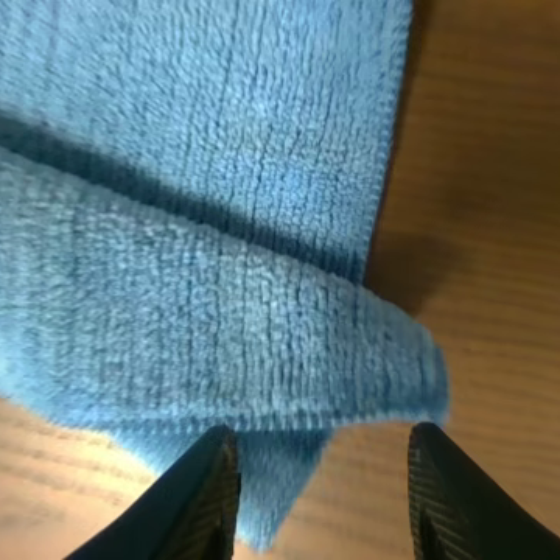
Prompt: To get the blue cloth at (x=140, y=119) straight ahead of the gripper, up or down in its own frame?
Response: up

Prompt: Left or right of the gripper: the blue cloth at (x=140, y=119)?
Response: left

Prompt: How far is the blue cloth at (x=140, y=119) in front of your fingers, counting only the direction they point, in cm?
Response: about 8.2 cm

